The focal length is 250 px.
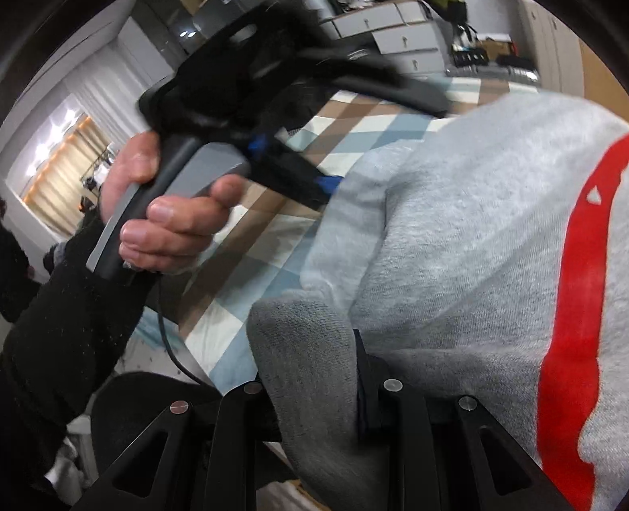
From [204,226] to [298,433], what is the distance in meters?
0.11

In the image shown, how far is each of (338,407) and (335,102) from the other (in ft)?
1.72

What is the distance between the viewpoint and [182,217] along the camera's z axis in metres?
0.11

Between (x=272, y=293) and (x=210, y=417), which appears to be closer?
(x=210, y=417)

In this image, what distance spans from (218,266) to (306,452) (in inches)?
10.35

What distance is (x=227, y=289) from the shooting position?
255 mm

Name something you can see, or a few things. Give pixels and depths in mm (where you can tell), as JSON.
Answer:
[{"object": "sweatshirt", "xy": [473, 245]}, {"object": "bedcover", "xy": [272, 245], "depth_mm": 260}, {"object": "curtained window", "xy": [64, 172]}]

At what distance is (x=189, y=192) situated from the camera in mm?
119

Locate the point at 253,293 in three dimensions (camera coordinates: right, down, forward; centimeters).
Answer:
(-6.0, 3.6, 23.4)

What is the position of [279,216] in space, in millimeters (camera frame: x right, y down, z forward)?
(-40, -46, 284)

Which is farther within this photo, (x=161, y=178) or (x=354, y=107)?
(x=354, y=107)

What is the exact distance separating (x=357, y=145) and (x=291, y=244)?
0.17 m

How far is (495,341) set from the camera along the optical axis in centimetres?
6.5

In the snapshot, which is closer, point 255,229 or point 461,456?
point 461,456

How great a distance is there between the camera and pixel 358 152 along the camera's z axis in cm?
29.6

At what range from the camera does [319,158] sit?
0.33 metres

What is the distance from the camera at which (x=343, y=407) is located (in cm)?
5.8

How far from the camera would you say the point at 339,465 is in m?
0.05
